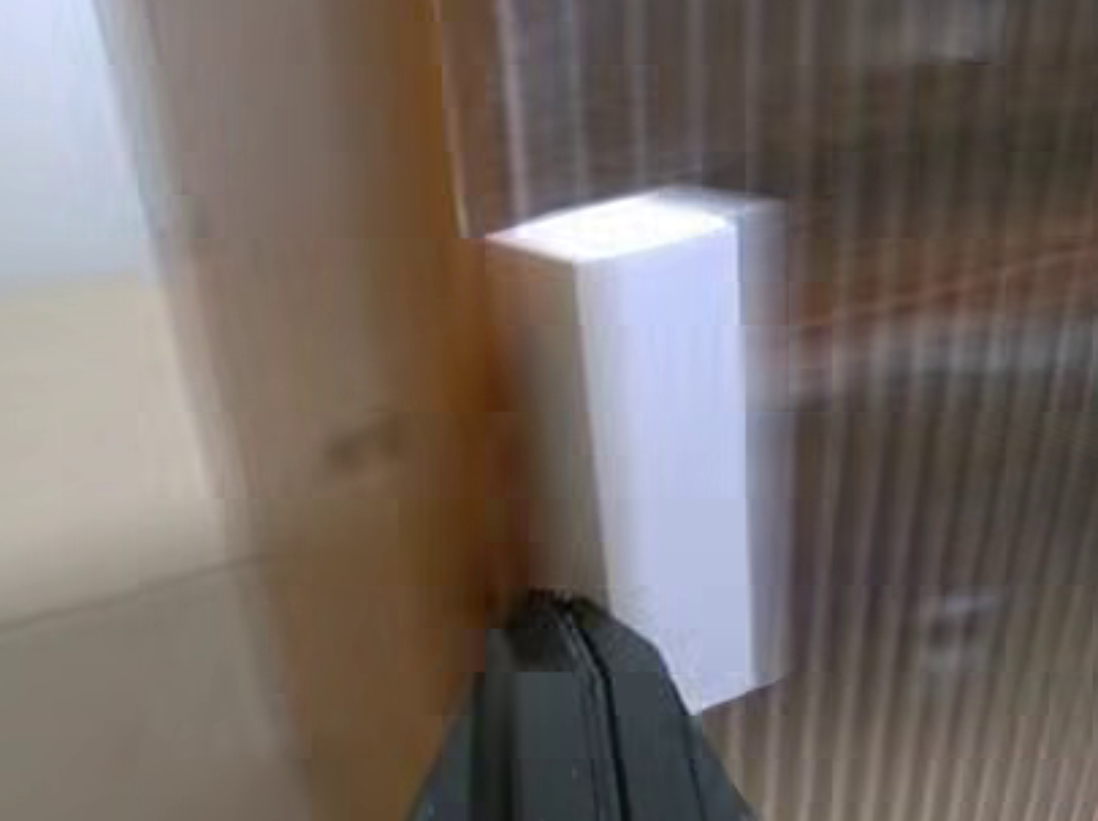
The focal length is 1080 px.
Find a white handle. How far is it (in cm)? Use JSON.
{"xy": [662, 434], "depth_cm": 9.7}
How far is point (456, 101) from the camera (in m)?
0.09
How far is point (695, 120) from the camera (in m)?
0.10
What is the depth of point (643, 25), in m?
0.09
